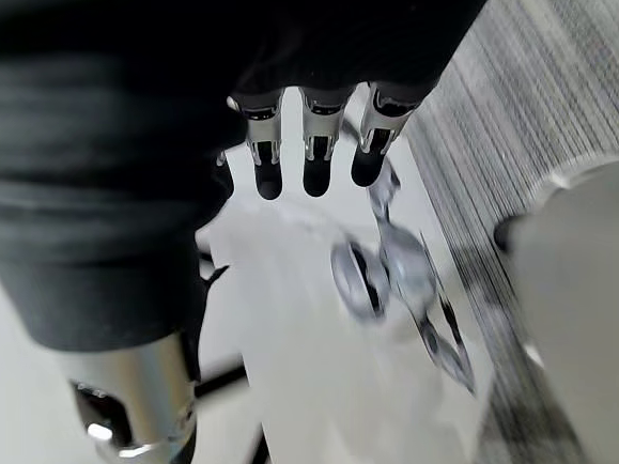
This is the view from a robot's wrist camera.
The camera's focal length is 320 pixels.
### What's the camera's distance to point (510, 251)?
Point (510, 251) appears at a camera distance of 55.1 cm.

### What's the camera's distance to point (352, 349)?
Point (352, 349) appears at a camera distance of 28.5 cm.

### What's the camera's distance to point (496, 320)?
Point (496, 320) appears at a camera distance of 55.2 cm.

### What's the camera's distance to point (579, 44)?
Point (579, 44) appears at a camera distance of 53.0 cm.

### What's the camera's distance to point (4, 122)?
Point (4, 122) appears at a camera distance of 4.1 cm.

